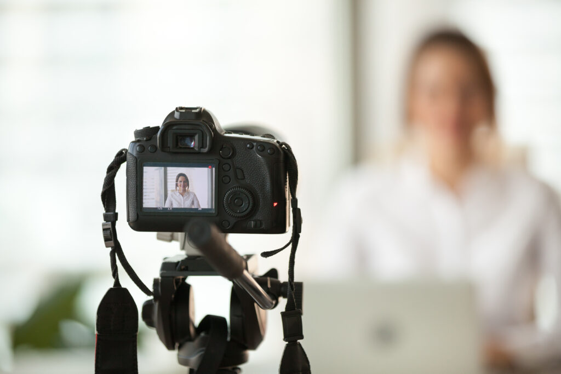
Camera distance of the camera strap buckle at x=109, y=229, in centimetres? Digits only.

77.6

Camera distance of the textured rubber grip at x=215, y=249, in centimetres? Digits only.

65.6

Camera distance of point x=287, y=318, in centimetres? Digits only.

77.0

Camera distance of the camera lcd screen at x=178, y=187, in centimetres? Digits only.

76.3

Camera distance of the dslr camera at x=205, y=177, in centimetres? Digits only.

76.9

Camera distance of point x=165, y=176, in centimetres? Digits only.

76.3

